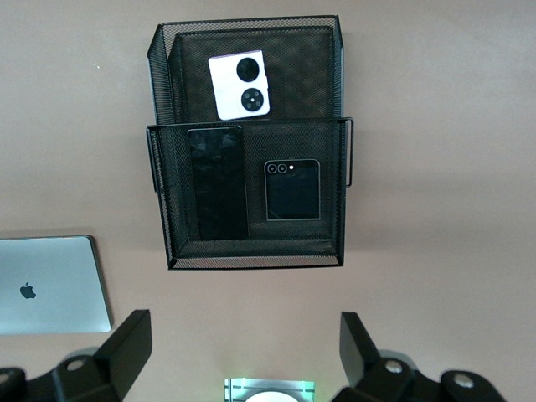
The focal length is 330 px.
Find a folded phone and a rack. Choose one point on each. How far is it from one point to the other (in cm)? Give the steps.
Folded phone: at (292, 189), depth ~ 42.9 cm
Rack: at (252, 262), depth ~ 46.4 cm
Offset in the image plane ~ 11.7 cm
Depth offset = 46.4 - 42.9 = 3.5 cm
Total distance = sqrt(offset in the image plane**2 + depth offset**2) = sqrt(11.7**2 + 3.5**2) = 12.2 cm
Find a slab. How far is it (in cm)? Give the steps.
Position in the image: (216, 183)
Opposite edges: (214, 128), (221, 239)
Apparent size = sqrt((221 - 214)**2 + (239 - 128)**2) = 111 px
Real size ~ 16.0 cm
Distance = focal length * real size / apparent size = 330 * 16.0 / 111 = 47.6 cm
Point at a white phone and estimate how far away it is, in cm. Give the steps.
Position in the image: (240, 84)
Opposite edges: (213, 90), (267, 81)
Apparent size = sqrt((267 - 213)**2 + (90 - 81)**2) = 55 px
Real size ~ 8.0 cm
Distance = focal length * real size / apparent size = 330 * 8.0 / 55 = 48.0 cm
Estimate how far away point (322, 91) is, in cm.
52.4
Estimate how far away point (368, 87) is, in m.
0.52
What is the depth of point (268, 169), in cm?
42.6
